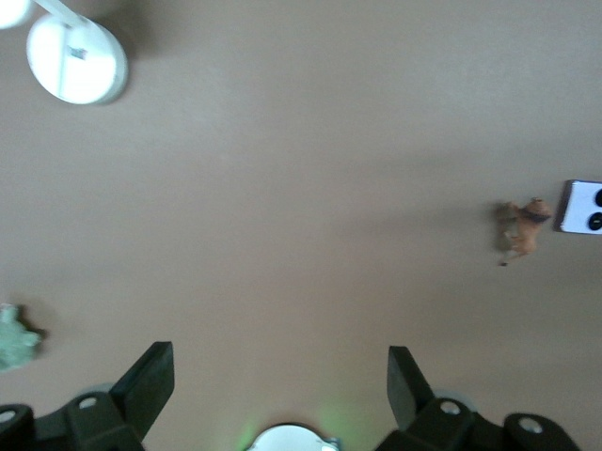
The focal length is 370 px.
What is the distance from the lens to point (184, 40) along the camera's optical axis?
1.736 feet

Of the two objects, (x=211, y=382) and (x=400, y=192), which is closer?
(x=400, y=192)

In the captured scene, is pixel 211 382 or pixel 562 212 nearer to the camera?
pixel 562 212

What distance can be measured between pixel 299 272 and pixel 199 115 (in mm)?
300

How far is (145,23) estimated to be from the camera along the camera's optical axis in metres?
0.523

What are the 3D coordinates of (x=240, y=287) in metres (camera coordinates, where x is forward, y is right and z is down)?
(0.630, -0.110, 0.101)

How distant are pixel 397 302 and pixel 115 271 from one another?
1.610ft

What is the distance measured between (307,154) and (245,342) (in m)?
0.351

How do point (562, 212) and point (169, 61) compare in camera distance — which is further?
point (562, 212)

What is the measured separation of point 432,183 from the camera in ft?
1.926

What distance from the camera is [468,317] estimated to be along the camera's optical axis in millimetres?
649

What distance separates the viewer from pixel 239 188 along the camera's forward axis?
58.6 centimetres

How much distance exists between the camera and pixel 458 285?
63.3cm

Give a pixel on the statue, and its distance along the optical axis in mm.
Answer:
[519,228], 565 mm

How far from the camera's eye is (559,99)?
0.556 m

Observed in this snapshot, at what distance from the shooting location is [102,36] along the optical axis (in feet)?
1.628

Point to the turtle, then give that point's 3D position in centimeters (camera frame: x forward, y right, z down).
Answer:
(17,337), at (61.9, -49.1, 18.6)

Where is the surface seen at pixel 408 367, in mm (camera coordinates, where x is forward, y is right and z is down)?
(130, 37, 50)

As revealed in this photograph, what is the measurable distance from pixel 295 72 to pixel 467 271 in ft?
1.422
